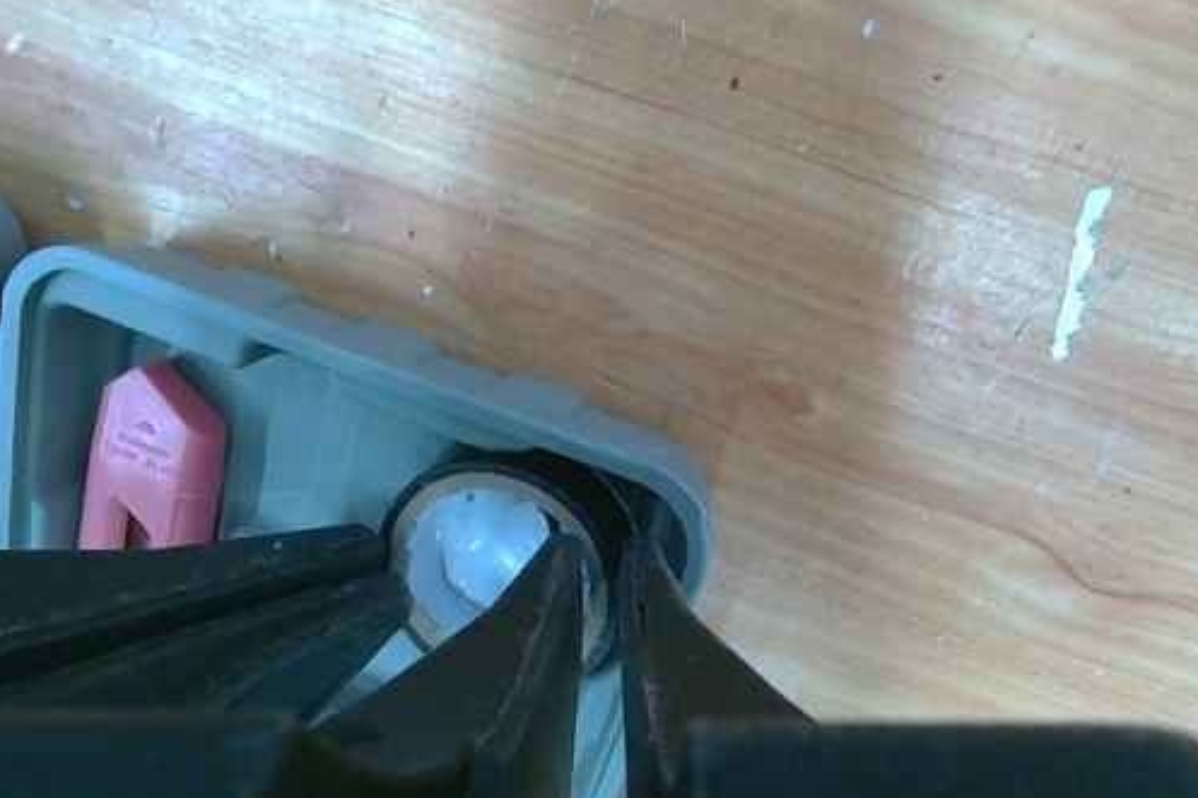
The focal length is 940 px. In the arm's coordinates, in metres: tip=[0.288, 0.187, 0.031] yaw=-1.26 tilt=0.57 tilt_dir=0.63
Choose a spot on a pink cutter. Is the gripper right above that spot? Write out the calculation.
Pink cutter: at (157, 442)
Spot straight below the gripper: (628, 511)
Error right in the image ≈ -0.082 m
Error up in the image ≈ 0.013 m
Image right, in the arm's axes = (cos(yaw), sin(yaw)) = (cos(-1.26), sin(-1.26)) = (0.306, -0.952)
Image up, in the arm's axes = (-sin(yaw), cos(yaw)) = (0.952, 0.306)
Move = error right × image right + error up × image up = -0.082 × (0.306, -0.952) + 0.013 × (0.952, 0.306) = (-0.013, 0.082) m
New position = tip + move = (0.288, 0.187) + (-0.013, 0.082) = (0.275, 0.269) m
Length of the move = √((-0.013)² + 0.082²) = 0.083 m
Lined up (within 0.02 m)? 0.083 ≥ 0.02, so no
